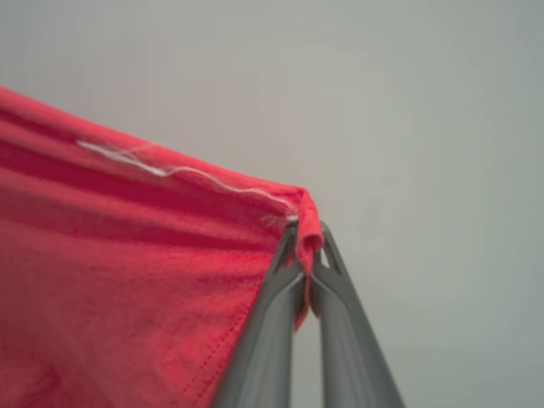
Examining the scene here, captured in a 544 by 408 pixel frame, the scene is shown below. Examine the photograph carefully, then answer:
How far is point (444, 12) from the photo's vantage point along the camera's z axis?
26.3cm

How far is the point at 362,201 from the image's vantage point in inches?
12.35

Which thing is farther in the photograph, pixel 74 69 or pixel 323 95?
pixel 74 69

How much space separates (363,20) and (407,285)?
28.1cm

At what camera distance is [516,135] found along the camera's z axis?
10.47 inches

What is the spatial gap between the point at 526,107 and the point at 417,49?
0.119 meters

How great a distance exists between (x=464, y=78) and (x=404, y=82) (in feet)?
0.185

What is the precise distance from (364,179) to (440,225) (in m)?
0.093

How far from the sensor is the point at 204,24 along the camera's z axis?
0.311 meters

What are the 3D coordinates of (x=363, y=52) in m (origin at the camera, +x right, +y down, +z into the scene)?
(0.090, -0.149, 0.285)

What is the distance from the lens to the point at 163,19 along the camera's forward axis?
31.8 centimetres

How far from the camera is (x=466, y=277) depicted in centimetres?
30.4

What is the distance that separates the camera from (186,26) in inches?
12.39

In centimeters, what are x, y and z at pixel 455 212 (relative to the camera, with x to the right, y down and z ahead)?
(18.9, 0.9, 29.3)

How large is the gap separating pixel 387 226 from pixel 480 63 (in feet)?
0.601

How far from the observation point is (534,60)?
0.254 m

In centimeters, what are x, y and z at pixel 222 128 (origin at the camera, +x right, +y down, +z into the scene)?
(-5.5, -8.4, 33.8)

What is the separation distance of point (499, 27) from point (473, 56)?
33 mm

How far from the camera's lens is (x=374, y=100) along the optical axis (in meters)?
0.293

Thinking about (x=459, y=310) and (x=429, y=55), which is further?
(x=459, y=310)
